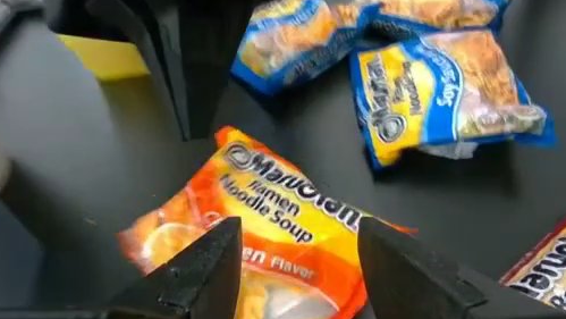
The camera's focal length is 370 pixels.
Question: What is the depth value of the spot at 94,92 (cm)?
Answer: 37.0 cm

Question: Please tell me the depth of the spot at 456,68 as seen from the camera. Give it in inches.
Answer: 10.6 in

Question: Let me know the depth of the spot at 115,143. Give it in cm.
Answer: 31.7 cm

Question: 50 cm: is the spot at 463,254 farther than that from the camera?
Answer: no

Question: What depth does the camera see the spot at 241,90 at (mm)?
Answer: 340 mm

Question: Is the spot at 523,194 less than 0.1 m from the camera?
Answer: no

